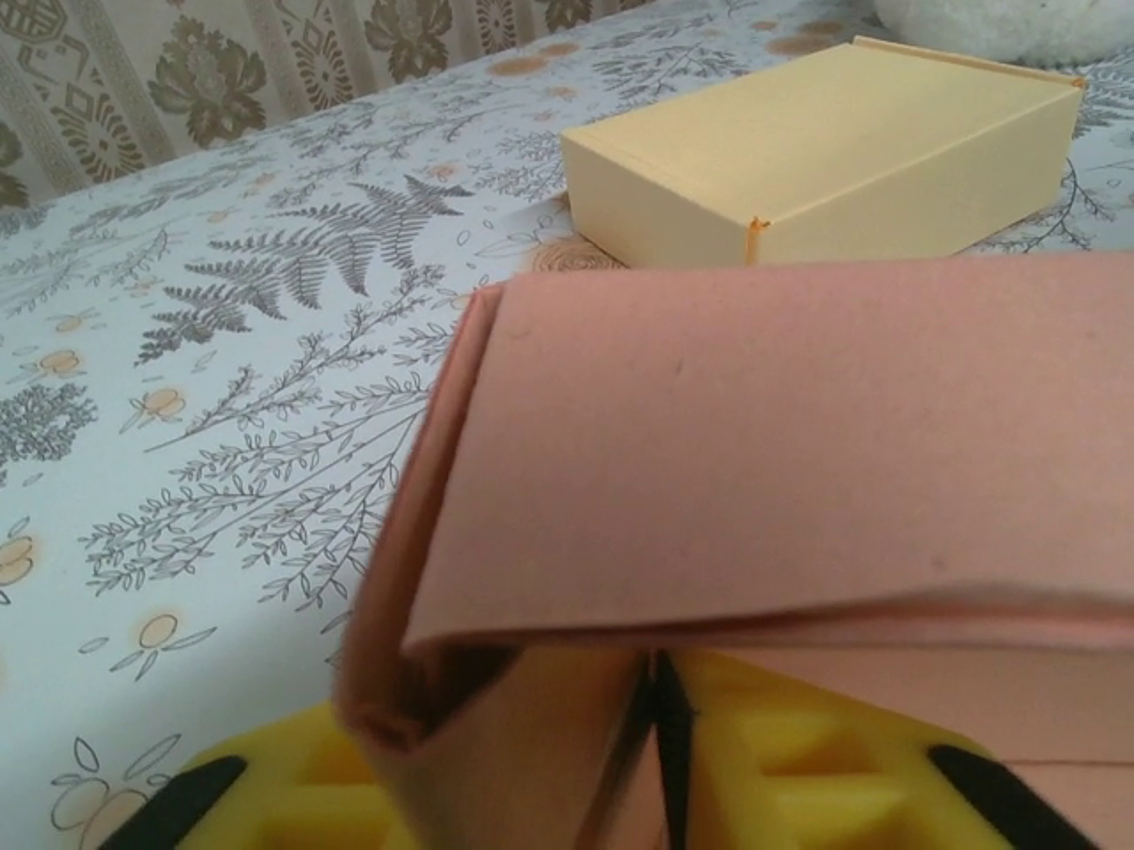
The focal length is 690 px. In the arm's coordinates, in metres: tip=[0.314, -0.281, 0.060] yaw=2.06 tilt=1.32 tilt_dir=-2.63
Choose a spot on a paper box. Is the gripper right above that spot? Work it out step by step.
Paper box: pixel (869, 149)
Spot straight below the gripper: (609, 806)
Gap right in the picture: about 0.093 m
Gap up in the picture: about 0.170 m
Picture right, in the arm's axes = (cos(yaw), sin(yaw)) = (cos(2.06), sin(2.06)) = (-0.470, 0.883)
Picture up, in the arm's axes = (-sin(yaw), cos(yaw)) = (-0.883, -0.470)
Move = gap right * picture right + gap up * picture up = 0.093 * (-0.470, 0.883) + 0.170 * (-0.883, -0.470) = (-0.194, 0.002) m
Goal = tip + move = (0.314, -0.281) + (-0.194, 0.002) = (0.120, -0.279) m
Distance to move = sqrt((-0.194)^2 + 0.002^2) = 0.194 m
Lined up (within 0.02 m)? 0.194 >= 0.02, so no
